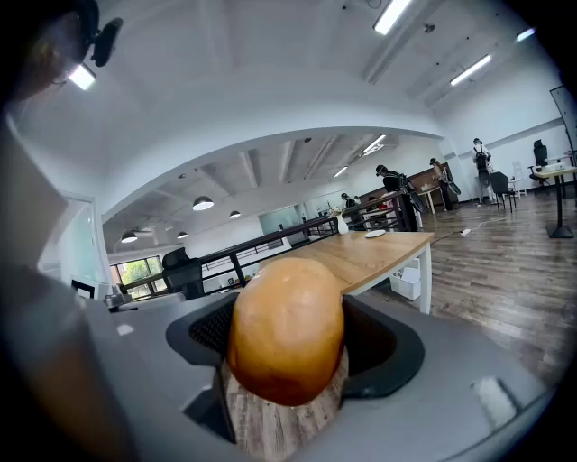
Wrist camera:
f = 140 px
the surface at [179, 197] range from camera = 14.2 ft.
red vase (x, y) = Not in frame.
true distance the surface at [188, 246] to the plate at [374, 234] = 27.2 ft.
